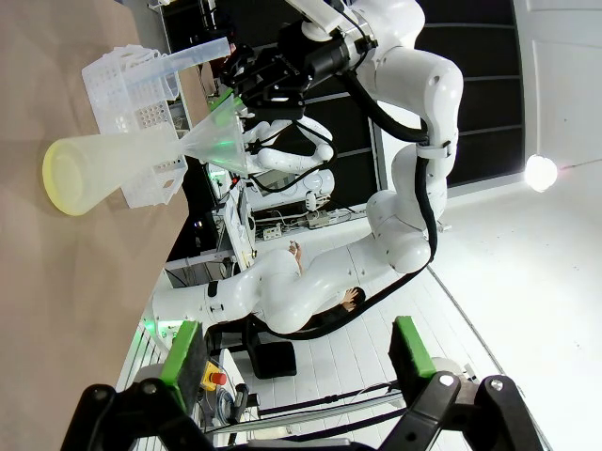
Q1. does the camera sit more than 4ft from the surface at [233, 294]
[A] Yes [B] No
A1. B

Q2. does the camera sit more than 20ft from the surface at [564, 68]
[A] Yes [B] No
A2. B

Q3. does the camera sit more than 10ft from the surface at [499, 26]
[A] No [B] Yes
A3. B

Q4. does the camera sit more than 12ft from the surface at [473, 321]
[A] No [B] Yes
A4. A

